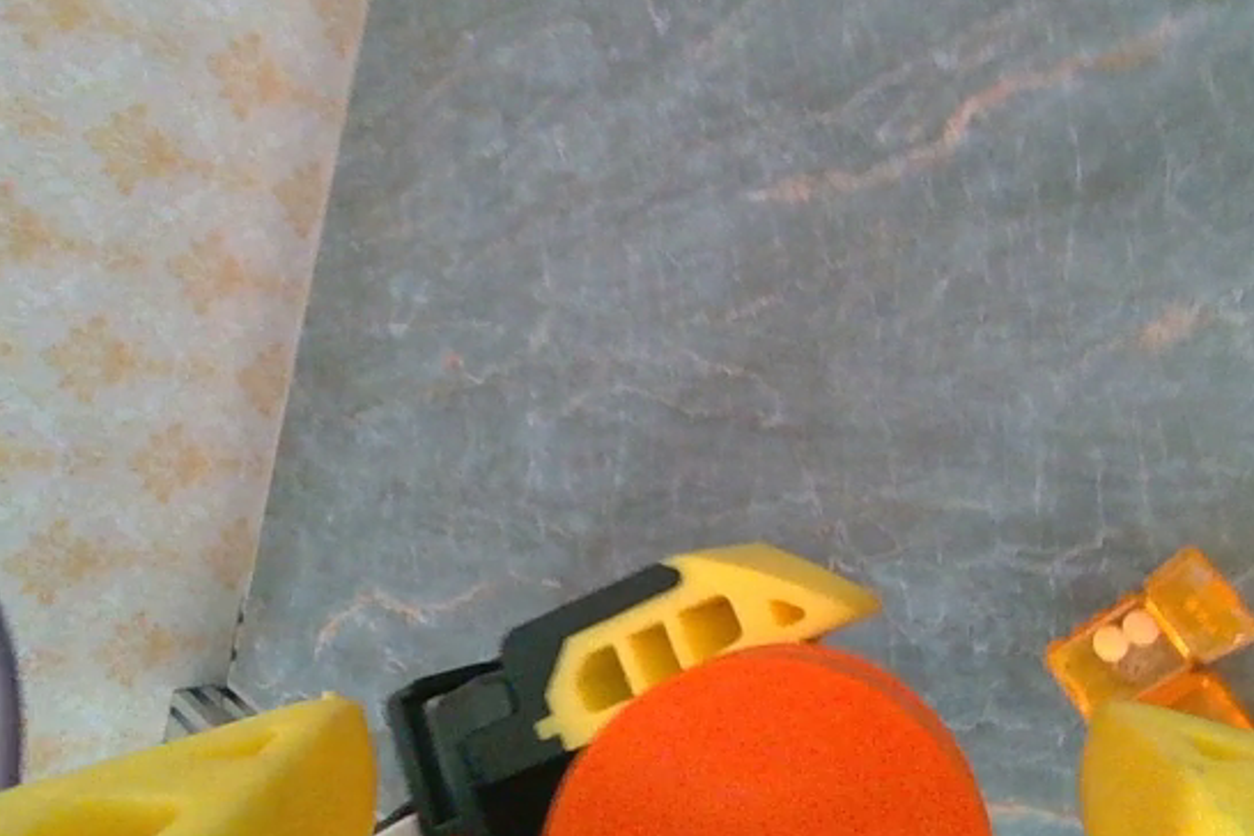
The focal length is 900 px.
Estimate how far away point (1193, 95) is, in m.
0.30
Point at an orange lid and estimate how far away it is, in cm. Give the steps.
Pixel: (775, 807)
Opposite edges: (552, 806), (984, 806)
Apparent span = 984 − 552 = 432 px
Real span ≈ 4.6 cm
Depth = focal length × real span / apparent span = 900 × 4.6 / 432 = 9.6 cm
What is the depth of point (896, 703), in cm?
9.4
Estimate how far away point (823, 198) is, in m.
0.39
